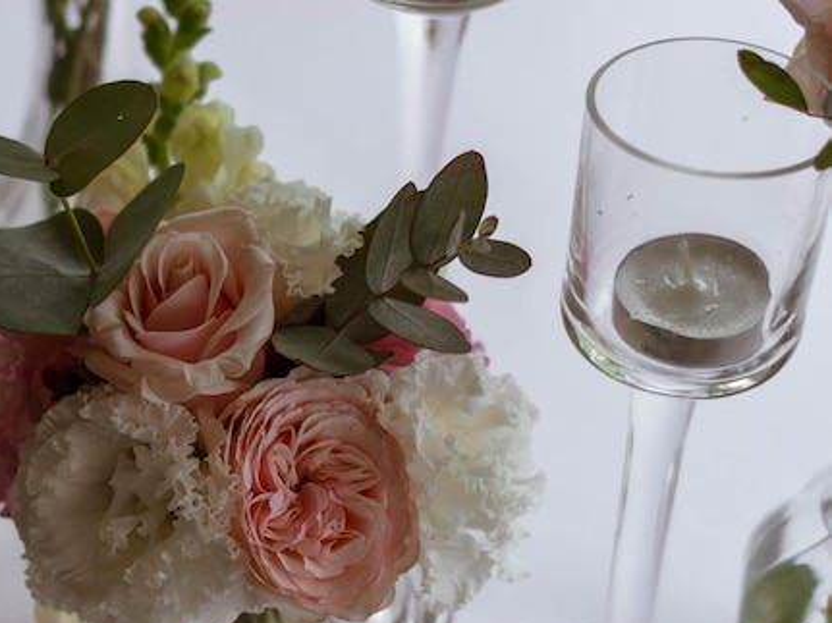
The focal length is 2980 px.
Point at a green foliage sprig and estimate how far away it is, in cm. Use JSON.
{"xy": [70, 236], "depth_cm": 70.1}
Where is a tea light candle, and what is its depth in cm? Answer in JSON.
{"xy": [692, 299], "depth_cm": 69.8}
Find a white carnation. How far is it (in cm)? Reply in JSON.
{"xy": [128, 521], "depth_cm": 69.2}
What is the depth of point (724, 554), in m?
0.85
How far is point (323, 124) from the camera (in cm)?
99.1
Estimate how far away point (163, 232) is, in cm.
70.2
